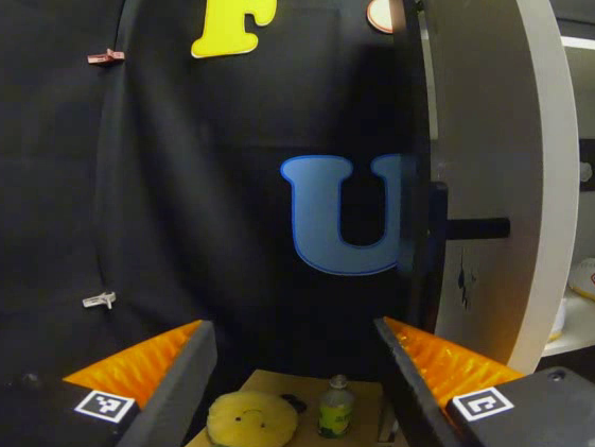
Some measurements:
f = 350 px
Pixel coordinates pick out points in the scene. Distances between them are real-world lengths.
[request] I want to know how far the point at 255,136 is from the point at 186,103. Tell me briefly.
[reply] Best guess: 0.214 metres.
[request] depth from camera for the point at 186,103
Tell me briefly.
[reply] Maybe 0.781 metres.
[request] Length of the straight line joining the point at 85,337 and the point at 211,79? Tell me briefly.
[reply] About 0.831 metres apart.
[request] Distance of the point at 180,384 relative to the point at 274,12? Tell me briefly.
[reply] Somewhere around 0.907 metres.
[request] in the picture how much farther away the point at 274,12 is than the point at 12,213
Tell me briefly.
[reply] The point at 274,12 sits 0.189 metres further back.
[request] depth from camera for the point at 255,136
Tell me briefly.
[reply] Looks like 0.779 metres.
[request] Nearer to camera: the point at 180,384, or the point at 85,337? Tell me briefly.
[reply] Pretty sure it's the point at 180,384.
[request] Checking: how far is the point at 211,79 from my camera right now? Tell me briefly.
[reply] The depth is 0.763 metres.
